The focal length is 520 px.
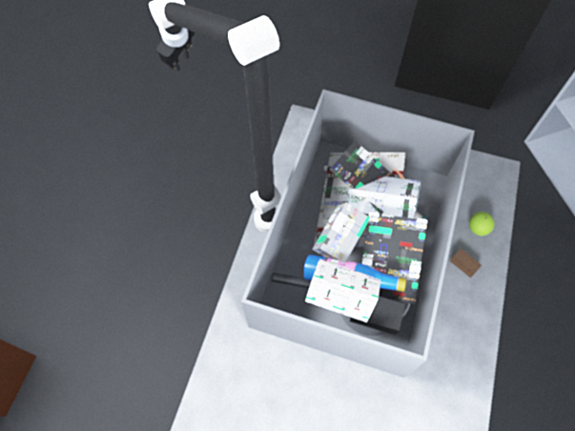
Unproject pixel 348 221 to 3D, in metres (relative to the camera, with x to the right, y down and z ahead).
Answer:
(0.141, 0.014, 1.192)

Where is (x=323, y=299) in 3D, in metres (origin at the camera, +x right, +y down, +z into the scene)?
(0.078, 0.182, 1.114)

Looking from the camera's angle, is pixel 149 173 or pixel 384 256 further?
pixel 149 173

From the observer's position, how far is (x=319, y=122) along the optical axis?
1.422 metres

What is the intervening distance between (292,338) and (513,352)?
1126mm

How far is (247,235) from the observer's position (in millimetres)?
1404

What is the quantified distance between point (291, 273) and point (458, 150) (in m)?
0.552

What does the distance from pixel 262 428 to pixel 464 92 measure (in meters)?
1.845

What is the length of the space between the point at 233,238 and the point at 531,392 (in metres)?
1.293

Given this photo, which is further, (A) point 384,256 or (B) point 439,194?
(B) point 439,194

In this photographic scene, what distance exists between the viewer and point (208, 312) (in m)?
2.017

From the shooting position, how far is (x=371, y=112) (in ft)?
4.442

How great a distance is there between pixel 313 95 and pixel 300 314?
56.92 inches

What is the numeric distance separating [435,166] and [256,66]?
2.549 ft

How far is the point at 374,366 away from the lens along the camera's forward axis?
1.229 metres

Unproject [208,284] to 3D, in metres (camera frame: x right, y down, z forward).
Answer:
(-0.314, 0.275, 2.067)

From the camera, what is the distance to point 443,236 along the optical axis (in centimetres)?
123.0

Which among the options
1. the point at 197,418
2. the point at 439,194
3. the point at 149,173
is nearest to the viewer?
the point at 197,418

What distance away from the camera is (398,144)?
143.2 centimetres

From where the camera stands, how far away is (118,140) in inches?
93.28

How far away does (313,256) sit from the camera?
3.969 feet

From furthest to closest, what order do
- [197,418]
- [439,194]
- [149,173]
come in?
[149,173], [439,194], [197,418]
